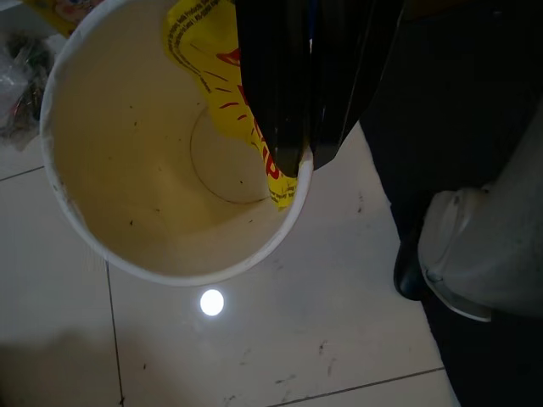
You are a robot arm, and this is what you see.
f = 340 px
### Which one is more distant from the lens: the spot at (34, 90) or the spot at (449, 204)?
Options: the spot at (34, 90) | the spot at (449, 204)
the spot at (34, 90)

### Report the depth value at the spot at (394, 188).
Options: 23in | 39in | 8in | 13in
23in

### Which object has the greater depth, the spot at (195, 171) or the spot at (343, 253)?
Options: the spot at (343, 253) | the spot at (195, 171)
the spot at (343, 253)

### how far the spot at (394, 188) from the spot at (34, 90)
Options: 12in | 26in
26in

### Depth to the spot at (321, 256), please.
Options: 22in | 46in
22in

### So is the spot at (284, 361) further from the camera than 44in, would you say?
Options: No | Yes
No

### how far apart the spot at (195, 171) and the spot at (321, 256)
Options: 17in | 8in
17in

